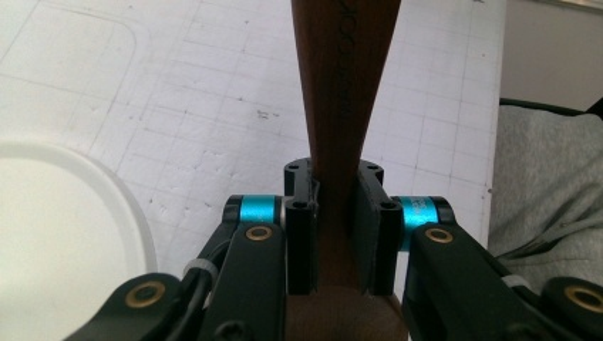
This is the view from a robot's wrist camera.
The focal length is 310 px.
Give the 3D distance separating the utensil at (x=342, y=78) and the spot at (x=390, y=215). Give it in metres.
about 0.034 m
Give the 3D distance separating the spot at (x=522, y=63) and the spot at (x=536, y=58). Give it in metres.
about 0.033 m
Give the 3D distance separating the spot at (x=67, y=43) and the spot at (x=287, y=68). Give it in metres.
about 0.177 m
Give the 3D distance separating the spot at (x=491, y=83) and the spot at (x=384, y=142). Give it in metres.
about 0.096 m
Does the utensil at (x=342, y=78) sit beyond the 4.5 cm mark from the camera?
yes
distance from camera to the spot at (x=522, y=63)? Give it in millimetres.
about 871 mm
